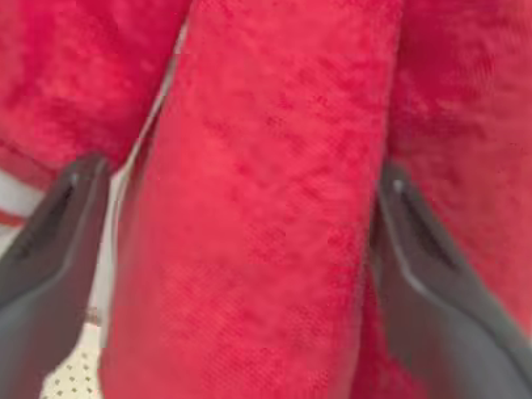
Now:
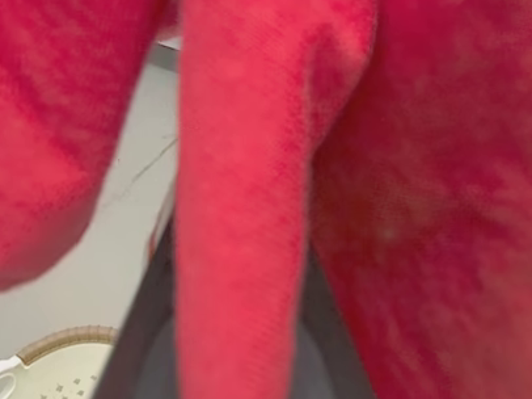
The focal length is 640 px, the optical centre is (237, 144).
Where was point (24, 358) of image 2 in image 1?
hidden
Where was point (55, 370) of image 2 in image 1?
hidden
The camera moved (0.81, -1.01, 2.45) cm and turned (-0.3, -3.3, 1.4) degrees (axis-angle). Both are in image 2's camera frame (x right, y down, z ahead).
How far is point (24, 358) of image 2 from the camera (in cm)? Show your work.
In image 1: hidden, so can't triangulate
Depth by eye ~ 42.9 cm
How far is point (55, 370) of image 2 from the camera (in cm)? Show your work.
In image 1: hidden, so can't triangulate
Depth by eye ~ 45.1 cm
